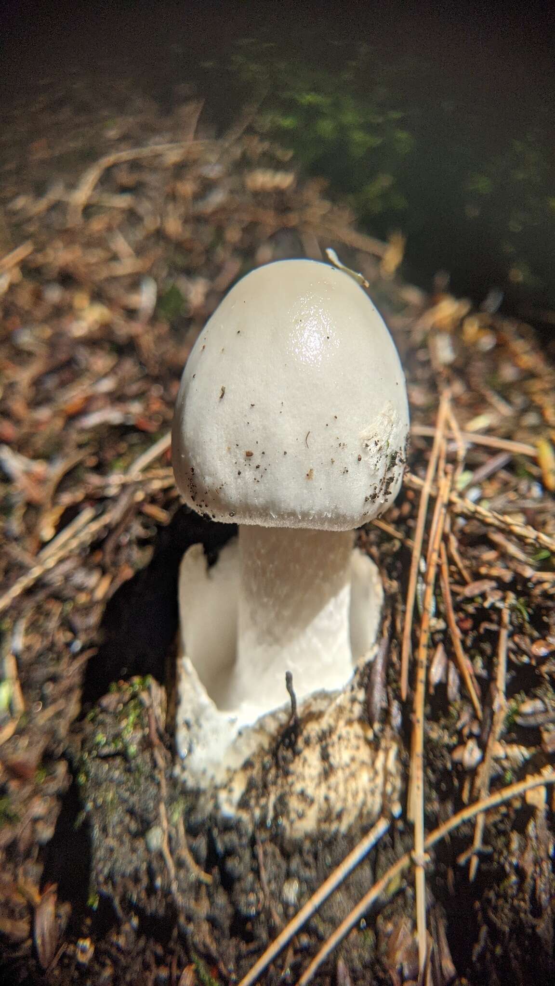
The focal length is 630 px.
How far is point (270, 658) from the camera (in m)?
0.14
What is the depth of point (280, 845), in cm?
11.8
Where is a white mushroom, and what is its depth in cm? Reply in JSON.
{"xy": [291, 469], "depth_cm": 10.0}
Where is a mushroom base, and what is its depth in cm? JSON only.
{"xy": [274, 734], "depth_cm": 12.5}
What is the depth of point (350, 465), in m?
0.10
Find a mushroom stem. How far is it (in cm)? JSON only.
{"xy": [290, 616], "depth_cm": 13.5}
